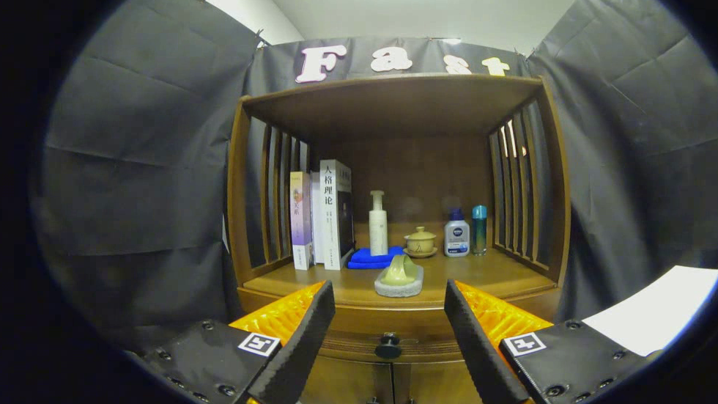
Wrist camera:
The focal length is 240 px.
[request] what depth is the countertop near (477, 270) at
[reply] approx. 42.5 centimetres
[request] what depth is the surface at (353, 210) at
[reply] approx. 67.7 centimetres
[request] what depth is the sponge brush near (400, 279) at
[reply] approx. 34.2 centimetres
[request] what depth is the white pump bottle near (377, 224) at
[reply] approx. 56.1 centimetres
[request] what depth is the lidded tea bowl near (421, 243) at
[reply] approx. 55.0 centimetres
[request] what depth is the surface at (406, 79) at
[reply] approx. 31.7 centimetres
